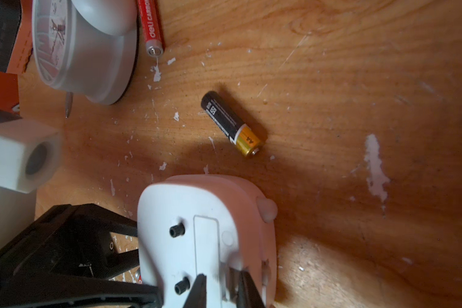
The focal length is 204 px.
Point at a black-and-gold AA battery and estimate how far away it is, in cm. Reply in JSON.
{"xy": [231, 124], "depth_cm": 12.3}
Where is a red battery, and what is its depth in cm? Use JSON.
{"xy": [151, 21], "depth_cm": 16.6}
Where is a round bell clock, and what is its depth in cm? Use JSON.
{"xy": [80, 44], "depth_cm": 16.5}
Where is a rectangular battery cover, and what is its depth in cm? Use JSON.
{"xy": [206, 242], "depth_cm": 10.3}
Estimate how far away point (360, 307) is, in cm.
10.1
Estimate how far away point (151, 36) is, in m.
0.165
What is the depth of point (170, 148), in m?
0.178
